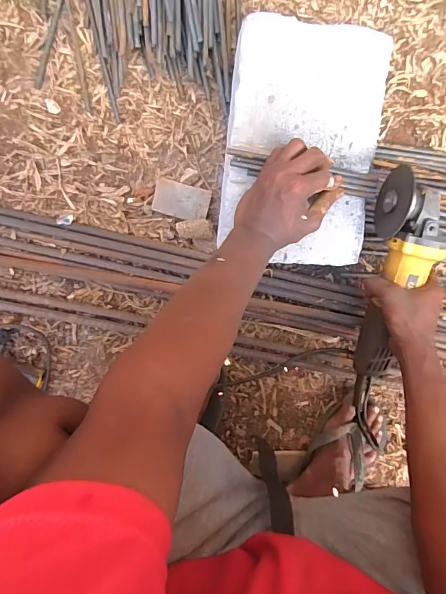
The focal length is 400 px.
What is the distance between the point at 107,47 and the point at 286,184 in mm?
334

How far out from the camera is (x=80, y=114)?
58.0 cm

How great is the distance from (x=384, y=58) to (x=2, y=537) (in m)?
0.622

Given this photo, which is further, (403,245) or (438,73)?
(438,73)

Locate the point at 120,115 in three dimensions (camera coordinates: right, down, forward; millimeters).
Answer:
(-152, -270, 586)

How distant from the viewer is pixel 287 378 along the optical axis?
68.6 centimetres

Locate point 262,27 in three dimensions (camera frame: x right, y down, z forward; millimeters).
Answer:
(50, -344, 490)

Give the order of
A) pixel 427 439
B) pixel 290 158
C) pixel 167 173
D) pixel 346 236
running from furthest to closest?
pixel 167 173
pixel 346 236
pixel 290 158
pixel 427 439

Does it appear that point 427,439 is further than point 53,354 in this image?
No

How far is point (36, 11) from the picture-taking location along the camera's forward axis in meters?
0.555

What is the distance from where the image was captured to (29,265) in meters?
0.606

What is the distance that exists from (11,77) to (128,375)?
527 mm

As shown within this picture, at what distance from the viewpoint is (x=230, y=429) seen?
0.700 meters

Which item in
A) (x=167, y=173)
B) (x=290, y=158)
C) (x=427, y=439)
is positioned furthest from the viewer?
(x=167, y=173)

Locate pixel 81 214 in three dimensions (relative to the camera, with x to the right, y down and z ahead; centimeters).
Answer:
(-21.0, -12.5, 59.9)

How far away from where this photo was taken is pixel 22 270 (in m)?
0.609

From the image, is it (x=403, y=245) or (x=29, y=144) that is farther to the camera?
(x=29, y=144)

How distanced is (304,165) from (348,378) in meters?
0.398

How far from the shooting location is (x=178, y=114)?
59.4 centimetres

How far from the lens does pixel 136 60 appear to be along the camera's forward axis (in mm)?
576

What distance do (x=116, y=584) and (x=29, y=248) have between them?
1.699 feet

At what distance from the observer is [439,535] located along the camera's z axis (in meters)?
0.372

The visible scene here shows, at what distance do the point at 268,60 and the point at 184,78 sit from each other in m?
0.147
